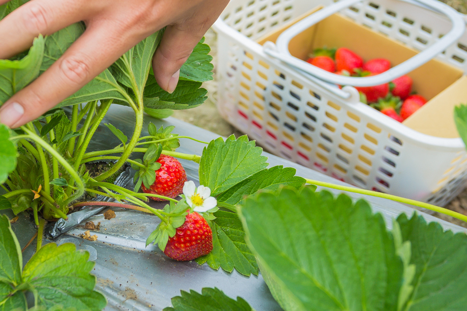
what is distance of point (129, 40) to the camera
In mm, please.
317 mm
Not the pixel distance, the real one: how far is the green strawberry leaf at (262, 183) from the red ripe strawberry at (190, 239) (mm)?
58 mm
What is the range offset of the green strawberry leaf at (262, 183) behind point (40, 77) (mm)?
70 mm
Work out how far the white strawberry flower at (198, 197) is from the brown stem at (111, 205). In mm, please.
71 mm
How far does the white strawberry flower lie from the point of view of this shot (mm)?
332 mm
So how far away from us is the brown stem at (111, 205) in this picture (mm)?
370 mm
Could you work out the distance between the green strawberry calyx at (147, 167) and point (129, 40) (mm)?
101 mm
